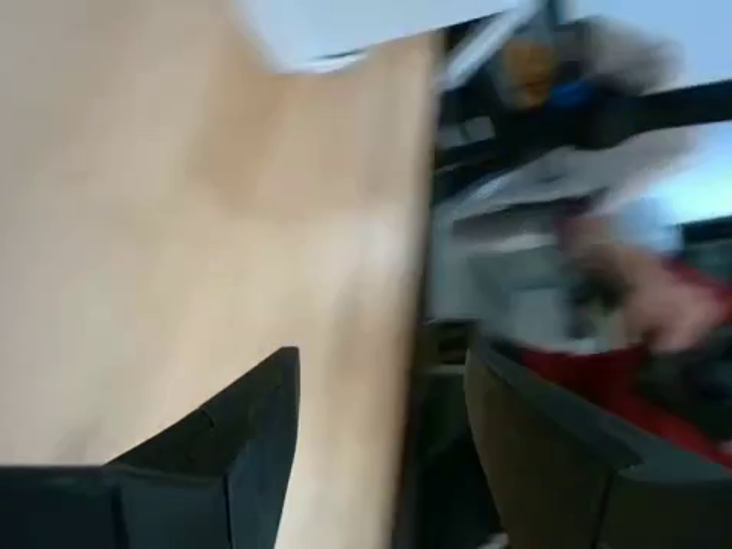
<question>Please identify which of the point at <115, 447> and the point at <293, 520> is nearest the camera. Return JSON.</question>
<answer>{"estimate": "point at <115, 447>"}</answer>
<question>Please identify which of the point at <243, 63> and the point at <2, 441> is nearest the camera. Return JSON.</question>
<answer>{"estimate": "point at <2, 441>"}</answer>
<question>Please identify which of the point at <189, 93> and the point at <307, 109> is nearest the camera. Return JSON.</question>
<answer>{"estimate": "point at <189, 93>"}</answer>
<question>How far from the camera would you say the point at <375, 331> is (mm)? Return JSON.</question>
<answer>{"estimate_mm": 365}</answer>
